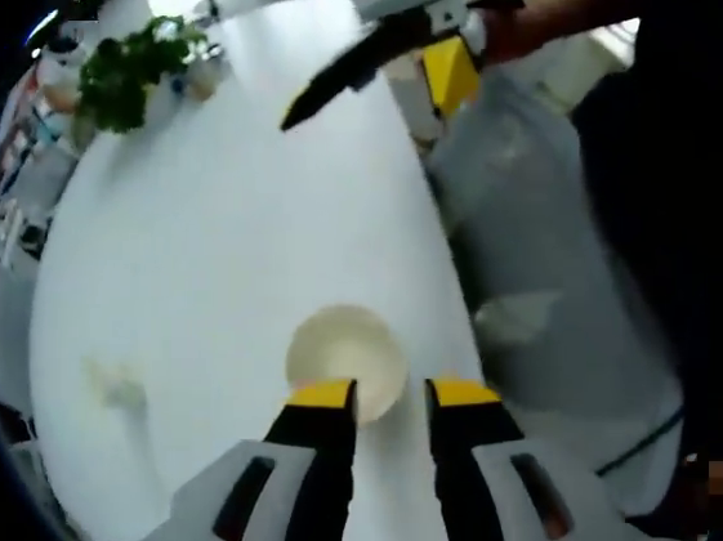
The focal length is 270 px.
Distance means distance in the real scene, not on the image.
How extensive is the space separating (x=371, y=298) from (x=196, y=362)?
220mm

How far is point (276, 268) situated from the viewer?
300mm

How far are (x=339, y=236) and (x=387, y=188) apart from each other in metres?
0.086

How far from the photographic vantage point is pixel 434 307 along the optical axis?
267mm

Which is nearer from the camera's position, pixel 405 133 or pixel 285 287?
pixel 285 287

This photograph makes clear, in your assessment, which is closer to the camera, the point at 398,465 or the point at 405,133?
the point at 398,465

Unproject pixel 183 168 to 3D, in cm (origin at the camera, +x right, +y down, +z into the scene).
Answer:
(-32.7, -18.0, 39.5)

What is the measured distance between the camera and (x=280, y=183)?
13.67 inches

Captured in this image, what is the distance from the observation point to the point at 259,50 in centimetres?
58.7

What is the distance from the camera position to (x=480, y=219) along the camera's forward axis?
28.7cm

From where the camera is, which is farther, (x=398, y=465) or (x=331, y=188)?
(x=331, y=188)

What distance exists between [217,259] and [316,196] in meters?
0.150

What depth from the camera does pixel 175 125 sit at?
46.8 centimetres

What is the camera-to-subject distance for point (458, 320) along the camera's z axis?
26.0 centimetres

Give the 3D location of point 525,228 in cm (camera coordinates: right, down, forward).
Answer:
(16.1, -4.1, 23.5)

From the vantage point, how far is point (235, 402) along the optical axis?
246 mm

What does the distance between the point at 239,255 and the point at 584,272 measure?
1.186ft

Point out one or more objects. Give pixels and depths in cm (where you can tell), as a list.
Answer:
- cream paper cup [344, 357]: 15.6 cm
- potted plant [138, 62]
